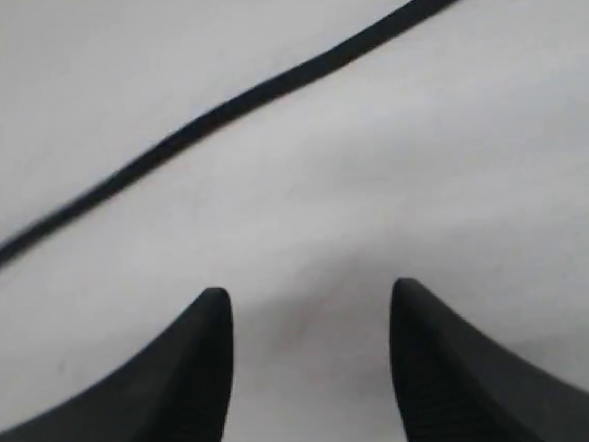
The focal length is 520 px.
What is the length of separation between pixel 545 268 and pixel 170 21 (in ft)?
0.523

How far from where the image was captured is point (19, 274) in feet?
0.692

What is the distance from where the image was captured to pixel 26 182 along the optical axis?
0.207 metres

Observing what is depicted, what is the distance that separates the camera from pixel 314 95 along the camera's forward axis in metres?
0.184

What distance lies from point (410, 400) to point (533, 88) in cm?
11.9

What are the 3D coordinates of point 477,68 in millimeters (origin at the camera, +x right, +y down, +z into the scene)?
(62, -52, 175)

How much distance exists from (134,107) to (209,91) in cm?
3.0

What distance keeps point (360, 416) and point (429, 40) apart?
135 mm

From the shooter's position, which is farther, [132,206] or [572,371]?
[132,206]

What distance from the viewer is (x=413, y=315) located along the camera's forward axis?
9.8 cm

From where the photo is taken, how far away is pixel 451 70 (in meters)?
0.176

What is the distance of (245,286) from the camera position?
0.194 metres

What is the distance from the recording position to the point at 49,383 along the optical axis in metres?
0.212

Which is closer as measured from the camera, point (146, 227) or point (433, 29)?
point (433, 29)

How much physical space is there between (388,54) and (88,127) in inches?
4.60

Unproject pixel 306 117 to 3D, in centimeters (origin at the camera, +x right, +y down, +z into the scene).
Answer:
(0.4, -3.7, 18.6)

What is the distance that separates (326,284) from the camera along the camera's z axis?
189 mm

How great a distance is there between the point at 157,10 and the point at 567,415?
0.184 m

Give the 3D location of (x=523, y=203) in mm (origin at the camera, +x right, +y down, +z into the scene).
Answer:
(77, -6, 175)

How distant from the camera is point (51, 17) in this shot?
199 mm
